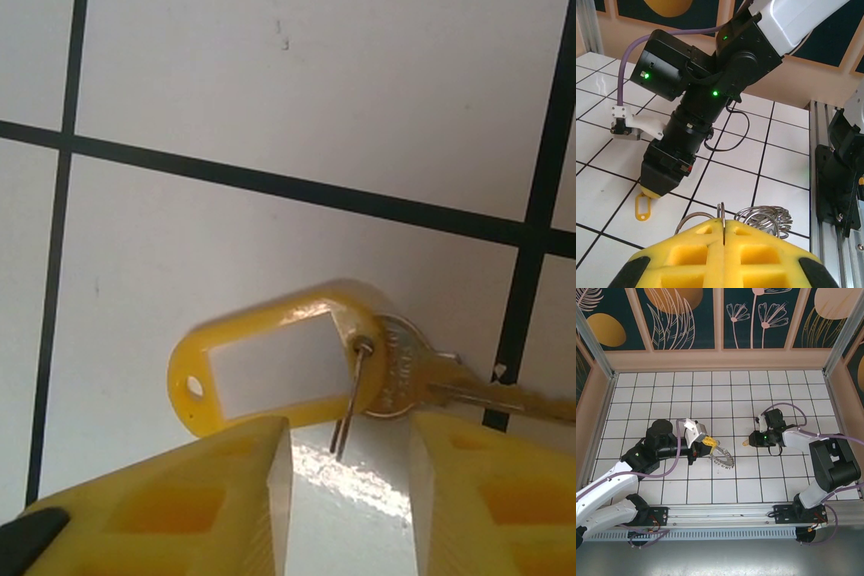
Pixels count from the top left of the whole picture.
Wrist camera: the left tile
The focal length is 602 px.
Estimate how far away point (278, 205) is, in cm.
11.1
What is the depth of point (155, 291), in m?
0.124
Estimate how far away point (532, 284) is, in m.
0.094
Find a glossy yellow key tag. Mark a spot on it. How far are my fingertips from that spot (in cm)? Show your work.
Where the fingertips would meet: at (348, 446), depth ~ 9.3 cm
Glossy yellow key tag: at (274, 364), depth ~ 11.3 cm
Forward = object depth - fingertip depth = 11.3 - 9.3 = 2.0 cm
Right of the fingertips ~ -1.4 cm
Down from the fingertips ~ -0.8 cm
Distance = sqrt(forward**2 + right**2 + down**2) = sqrt(2.0**2 + (-1.4)**2 + (-0.8)**2) = 2.6 cm
